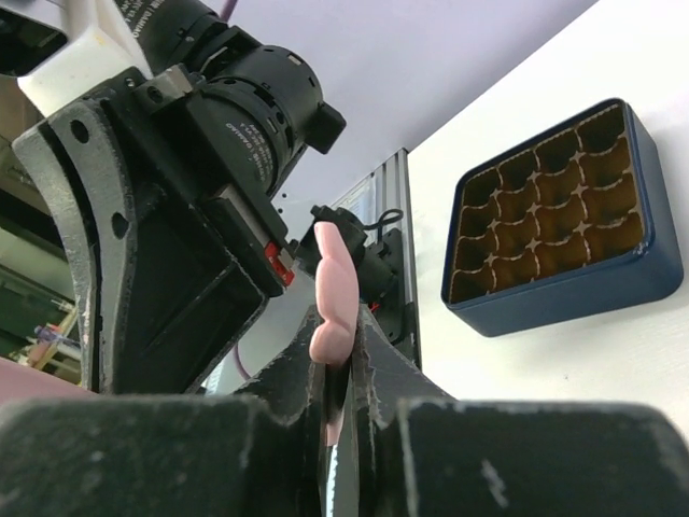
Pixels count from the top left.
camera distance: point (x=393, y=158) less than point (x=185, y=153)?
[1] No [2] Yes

[1] No

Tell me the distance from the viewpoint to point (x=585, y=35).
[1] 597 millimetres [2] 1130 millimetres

[1] 597 millimetres

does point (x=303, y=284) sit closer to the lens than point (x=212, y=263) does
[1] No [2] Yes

[1] No

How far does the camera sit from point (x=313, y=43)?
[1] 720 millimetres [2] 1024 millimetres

[1] 720 millimetres

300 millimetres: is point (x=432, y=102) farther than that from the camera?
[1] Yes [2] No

[1] Yes

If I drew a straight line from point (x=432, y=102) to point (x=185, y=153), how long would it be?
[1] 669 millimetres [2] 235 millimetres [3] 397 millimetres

[1] 669 millimetres

